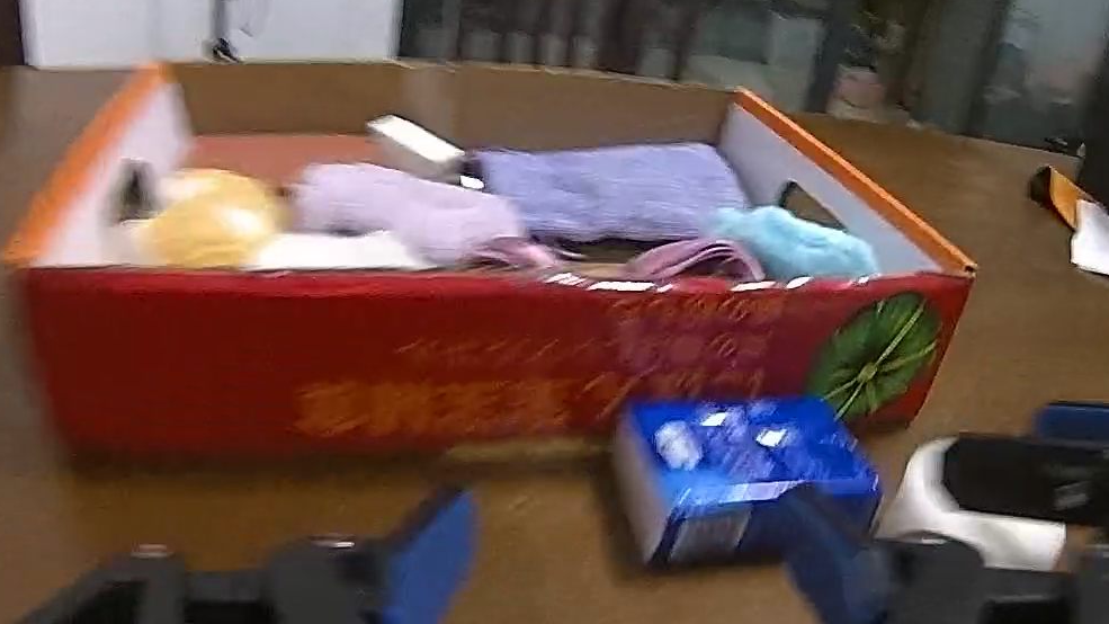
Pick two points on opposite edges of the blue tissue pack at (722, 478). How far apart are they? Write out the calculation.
Actual size ≈ 8.1 cm
Edges: (619, 487), (870, 466)
Size in the image = √((870 − 619)² + (487 − 466)²) = 252 px
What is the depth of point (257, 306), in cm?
21.6
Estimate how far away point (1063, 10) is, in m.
2.317
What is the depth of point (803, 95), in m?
2.318
